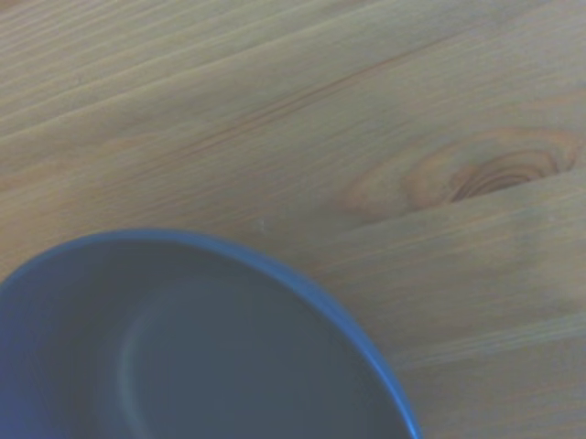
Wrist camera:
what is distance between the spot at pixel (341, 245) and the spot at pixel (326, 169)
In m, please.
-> 0.026 metres.
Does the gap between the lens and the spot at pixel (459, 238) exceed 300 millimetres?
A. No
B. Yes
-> A.
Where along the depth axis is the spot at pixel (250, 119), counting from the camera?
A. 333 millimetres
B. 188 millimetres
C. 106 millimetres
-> B.
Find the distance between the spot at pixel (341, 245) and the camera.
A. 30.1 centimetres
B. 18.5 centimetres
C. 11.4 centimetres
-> B.
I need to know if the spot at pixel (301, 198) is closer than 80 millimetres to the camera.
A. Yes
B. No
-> B.
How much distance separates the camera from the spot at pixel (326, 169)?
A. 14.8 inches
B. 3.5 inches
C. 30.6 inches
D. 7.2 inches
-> D.
